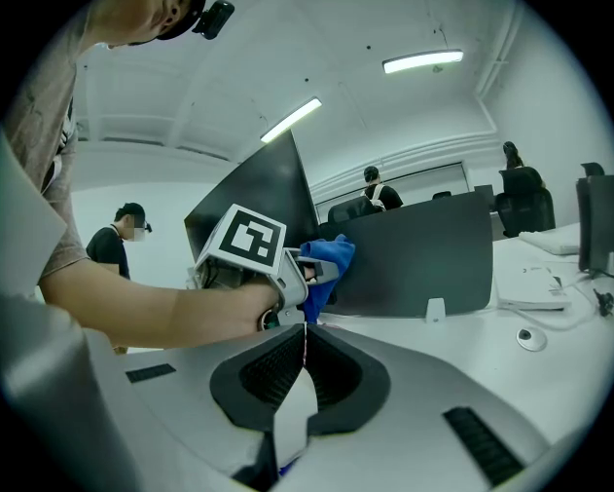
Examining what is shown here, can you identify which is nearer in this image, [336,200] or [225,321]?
[225,321]

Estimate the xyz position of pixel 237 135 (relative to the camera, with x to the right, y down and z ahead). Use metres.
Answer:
(-1.399, -2.246, 2.431)

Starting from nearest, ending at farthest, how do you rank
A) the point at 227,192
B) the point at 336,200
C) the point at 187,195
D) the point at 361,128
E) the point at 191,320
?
the point at 191,320, the point at 227,192, the point at 187,195, the point at 361,128, the point at 336,200

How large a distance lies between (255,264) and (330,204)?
12.186 ft

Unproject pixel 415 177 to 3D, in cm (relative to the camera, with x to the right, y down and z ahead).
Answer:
(223.9, -141.4, 247.2)

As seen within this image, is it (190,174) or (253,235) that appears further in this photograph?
(190,174)

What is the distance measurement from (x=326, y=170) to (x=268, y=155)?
10.830ft

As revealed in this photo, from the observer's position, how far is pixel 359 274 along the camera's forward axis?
1.084 feet

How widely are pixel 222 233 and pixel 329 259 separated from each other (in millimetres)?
161

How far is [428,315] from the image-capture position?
9.51 inches

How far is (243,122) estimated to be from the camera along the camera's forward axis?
84.86 inches

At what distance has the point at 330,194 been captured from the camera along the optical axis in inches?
136.12

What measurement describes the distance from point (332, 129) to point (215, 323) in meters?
3.797

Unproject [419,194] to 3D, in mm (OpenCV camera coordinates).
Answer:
(2316, -1072, 2505)

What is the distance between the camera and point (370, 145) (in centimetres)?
252.6

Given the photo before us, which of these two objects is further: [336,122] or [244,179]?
[336,122]

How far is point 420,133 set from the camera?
195.3cm

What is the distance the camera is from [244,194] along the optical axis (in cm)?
33.1

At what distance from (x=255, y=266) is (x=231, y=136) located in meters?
3.512

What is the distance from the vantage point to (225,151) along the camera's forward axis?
8.967ft

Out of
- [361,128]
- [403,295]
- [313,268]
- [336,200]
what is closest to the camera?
[313,268]

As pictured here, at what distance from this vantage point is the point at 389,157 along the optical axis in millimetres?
2169

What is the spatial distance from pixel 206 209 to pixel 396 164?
3.219 meters
